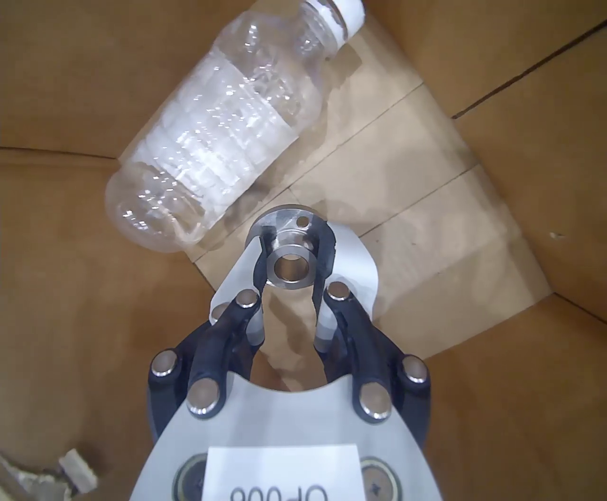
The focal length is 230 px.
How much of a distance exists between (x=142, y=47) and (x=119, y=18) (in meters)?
0.02

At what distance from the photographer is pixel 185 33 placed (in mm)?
123

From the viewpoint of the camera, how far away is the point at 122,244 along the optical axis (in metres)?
0.15

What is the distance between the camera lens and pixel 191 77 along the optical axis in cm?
12.1

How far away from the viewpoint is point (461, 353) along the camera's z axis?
0.529ft

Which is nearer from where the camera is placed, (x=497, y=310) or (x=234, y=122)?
(x=234, y=122)

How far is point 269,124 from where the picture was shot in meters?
0.13

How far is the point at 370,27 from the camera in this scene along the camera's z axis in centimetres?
13.7

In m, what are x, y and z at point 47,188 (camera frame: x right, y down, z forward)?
(-0.146, -0.034, 0.128)

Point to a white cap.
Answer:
(348, 7)

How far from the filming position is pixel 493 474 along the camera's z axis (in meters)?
0.09

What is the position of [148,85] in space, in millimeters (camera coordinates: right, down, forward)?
(-93, -103, 140)

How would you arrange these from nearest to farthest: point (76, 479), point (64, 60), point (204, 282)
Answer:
point (76, 479)
point (64, 60)
point (204, 282)

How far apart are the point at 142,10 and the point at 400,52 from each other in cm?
14.4

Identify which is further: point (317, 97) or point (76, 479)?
point (317, 97)

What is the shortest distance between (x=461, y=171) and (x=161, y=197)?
195 mm

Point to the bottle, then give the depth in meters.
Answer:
(213, 138), 0.125 meters

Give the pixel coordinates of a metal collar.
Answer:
(284, 223)

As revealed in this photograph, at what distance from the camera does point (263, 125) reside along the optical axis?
12.8 cm

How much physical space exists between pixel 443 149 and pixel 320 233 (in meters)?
0.10
